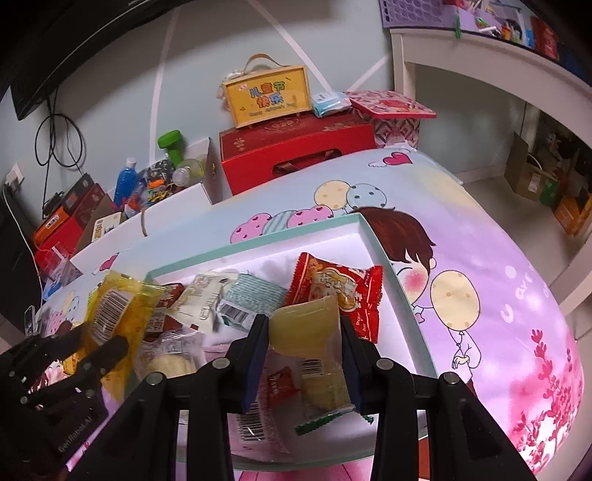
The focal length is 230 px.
1. Seen from the camera, which is farther off, the spot at pixel x=237, y=234 or the pale yellow jelly cup at x=300, y=333?
The spot at pixel x=237, y=234 is the more distant one.
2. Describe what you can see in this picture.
Black gripper fingers reach over a tray of wrapped snacks on a table with a colourful cartoon cloth, with boxes, bottles and other clutter along the wall behind.
3. How much distance separates the camera from the spot at pixel x=159, y=119?
46.2 cm from the camera.
4. Let me know the depth of the spot at pixel x=277, y=273.
25.5 cm or so.
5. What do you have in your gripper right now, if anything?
A small, pale yellow, translucent jelly cup is between your gripper's black fingers.
6. Estimate the camera's range to the spot at pixel x=408, y=352.
I'd estimate 17.3 cm.
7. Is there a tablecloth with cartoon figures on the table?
Yes, there is.
